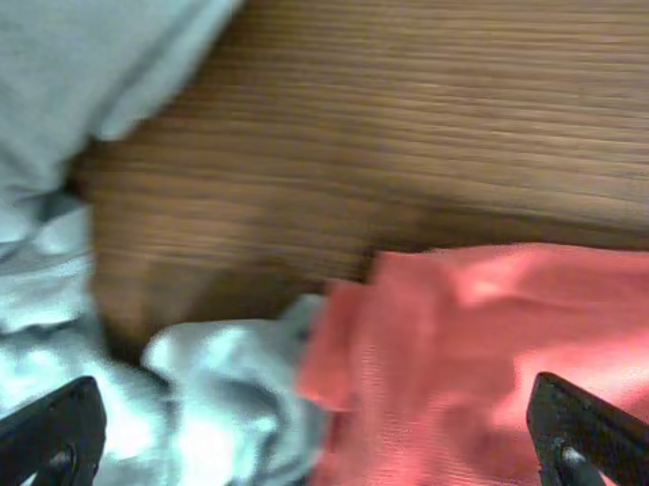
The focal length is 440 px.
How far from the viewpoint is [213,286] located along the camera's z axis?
16.1cm

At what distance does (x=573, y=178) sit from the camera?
0.445 ft

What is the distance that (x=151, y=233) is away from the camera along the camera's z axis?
163 millimetres

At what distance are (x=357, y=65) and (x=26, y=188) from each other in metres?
0.121

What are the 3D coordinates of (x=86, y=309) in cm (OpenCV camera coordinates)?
(-9.0, 2.5, 16.5)

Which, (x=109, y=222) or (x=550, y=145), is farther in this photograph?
(x=109, y=222)

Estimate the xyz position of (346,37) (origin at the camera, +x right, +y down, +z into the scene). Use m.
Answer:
(0.007, -0.067, 0.144)

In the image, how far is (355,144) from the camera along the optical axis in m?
0.147

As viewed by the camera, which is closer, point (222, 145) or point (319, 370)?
point (319, 370)

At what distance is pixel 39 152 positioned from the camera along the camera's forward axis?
14.7 cm

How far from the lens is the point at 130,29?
136 mm

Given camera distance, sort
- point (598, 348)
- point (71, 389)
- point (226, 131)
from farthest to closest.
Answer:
point (226, 131) > point (598, 348) > point (71, 389)

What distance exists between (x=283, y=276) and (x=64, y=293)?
77 mm

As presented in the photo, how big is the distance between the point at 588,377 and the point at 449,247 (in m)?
0.055

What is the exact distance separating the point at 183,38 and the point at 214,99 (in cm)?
2.7

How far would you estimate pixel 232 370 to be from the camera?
0.505ft

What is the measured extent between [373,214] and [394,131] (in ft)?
0.091

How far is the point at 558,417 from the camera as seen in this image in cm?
8.5

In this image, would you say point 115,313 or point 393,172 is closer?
point 393,172

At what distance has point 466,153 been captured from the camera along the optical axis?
140 millimetres

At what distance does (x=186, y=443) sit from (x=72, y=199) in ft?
0.320

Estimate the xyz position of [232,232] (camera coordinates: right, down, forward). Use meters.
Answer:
(-0.033, -0.004, 0.158)

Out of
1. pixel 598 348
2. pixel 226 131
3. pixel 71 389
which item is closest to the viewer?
pixel 71 389
